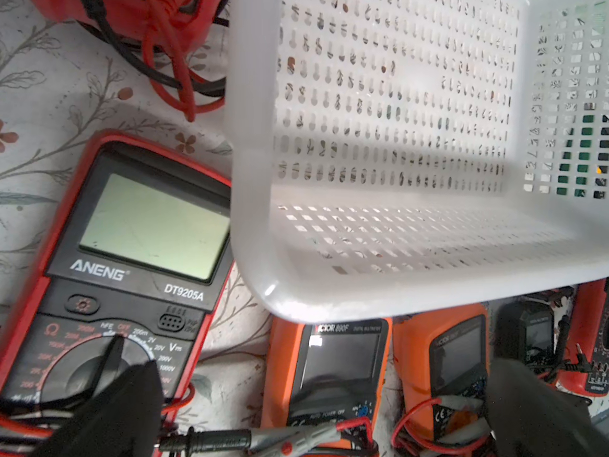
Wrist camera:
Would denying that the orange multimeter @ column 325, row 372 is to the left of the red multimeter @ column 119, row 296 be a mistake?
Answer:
No
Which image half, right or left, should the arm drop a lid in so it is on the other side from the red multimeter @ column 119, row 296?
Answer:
Right
